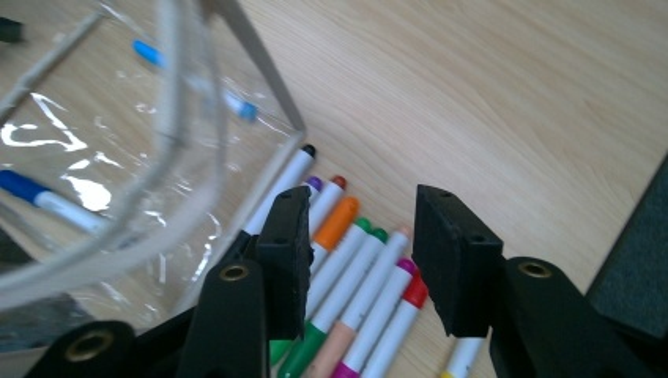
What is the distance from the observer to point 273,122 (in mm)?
305

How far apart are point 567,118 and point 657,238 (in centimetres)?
91.7

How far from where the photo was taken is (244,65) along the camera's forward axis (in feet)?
1.052

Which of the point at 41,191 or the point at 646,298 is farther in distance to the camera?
the point at 646,298

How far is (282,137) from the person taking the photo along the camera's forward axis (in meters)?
0.301

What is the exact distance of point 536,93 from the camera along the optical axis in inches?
12.39

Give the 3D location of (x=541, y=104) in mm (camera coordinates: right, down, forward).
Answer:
(190, -77, 312)

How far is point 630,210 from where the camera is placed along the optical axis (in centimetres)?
28.7

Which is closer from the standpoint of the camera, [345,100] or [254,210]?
[254,210]

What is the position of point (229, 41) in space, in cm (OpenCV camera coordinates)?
(-10.0, -14.1, 32.8)

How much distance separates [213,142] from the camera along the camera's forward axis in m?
0.300

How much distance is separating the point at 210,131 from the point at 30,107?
0.166m

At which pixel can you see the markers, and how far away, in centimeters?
(347, 268), 26.3 centimeters

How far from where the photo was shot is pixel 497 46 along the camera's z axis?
32.7cm

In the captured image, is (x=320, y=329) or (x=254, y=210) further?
(x=254, y=210)

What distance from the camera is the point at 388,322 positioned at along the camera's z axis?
255 mm

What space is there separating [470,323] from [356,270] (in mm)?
188

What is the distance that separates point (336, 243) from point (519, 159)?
0.177 meters
